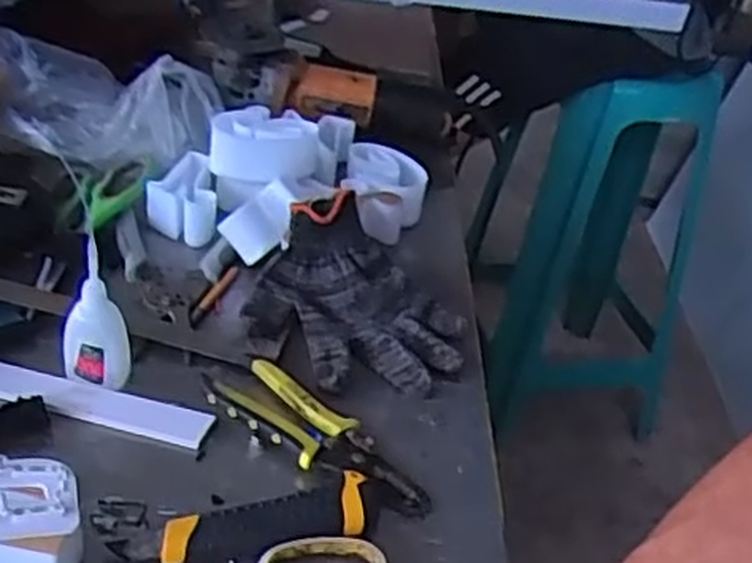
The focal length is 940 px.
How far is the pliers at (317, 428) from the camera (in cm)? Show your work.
Edge pixels: (218, 373), (425, 515)
Physical size across the line of sight ≈ 16.8 cm
Size in the image = √((425 - 218)² + (515 - 373)²) = 251 px
Depth = focal length × physical size / size in the image = 940 × 16.8 / 251 = 62.9 cm
